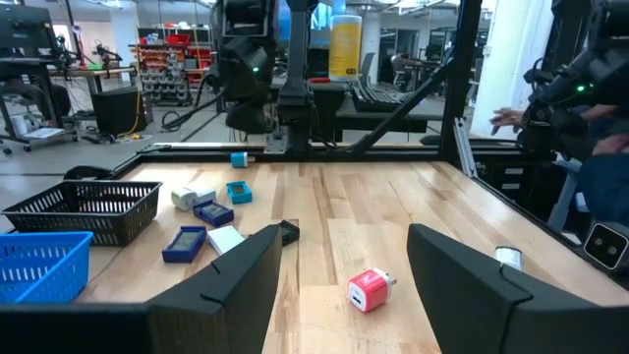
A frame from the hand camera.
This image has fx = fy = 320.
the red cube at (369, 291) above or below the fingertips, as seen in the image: below
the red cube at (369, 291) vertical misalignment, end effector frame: 149mm down
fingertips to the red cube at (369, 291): 218mm
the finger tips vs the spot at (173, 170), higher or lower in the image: lower
